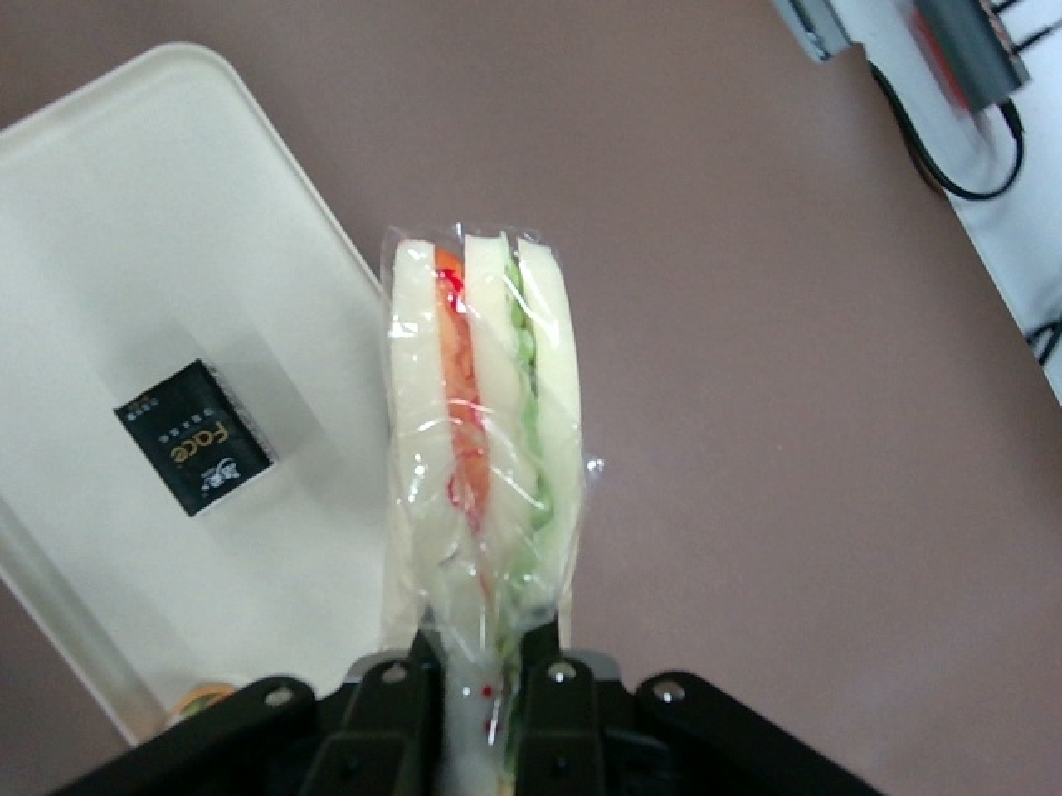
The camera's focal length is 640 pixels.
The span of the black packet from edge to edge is 2.2 inches.
